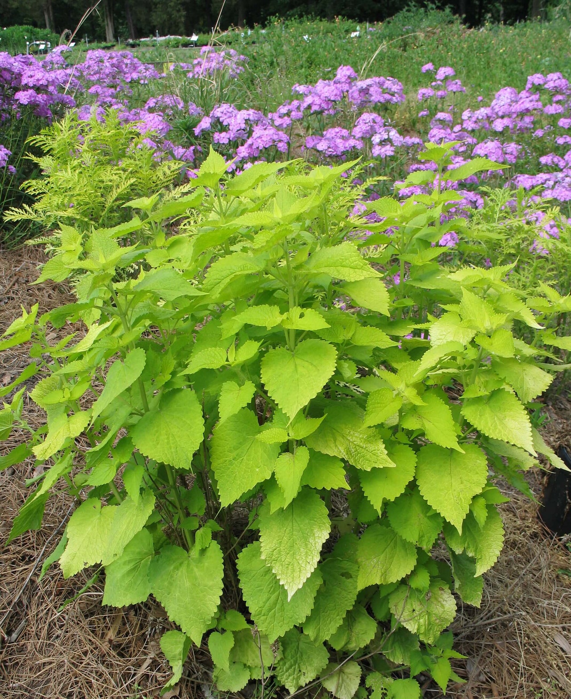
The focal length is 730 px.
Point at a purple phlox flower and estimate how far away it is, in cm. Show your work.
Location: (334, 142)
Edge pixels: (305, 143), (362, 142)
Span in pixels = √((362 − 305)² + (143 − 142)²) = 57 px
Physical span ≈ 12.2 cm
Depth = focal length × physical span / span in pixels = 730 × 12.2 / 57 = 156.2 cm
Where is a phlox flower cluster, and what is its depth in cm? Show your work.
Location: (215, 63)
Edge pixels: (172, 67), (247, 59)
Span in pixels = √((247 − 172)² + (67 − 59)²) = 75 px
Physical span ≈ 23.8 cm
Depth = focal length × physical span / span in pixels = 730 × 23.8 / 75 = 231.7 cm
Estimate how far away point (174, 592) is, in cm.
87.6
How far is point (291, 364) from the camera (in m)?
0.820
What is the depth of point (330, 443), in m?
0.833
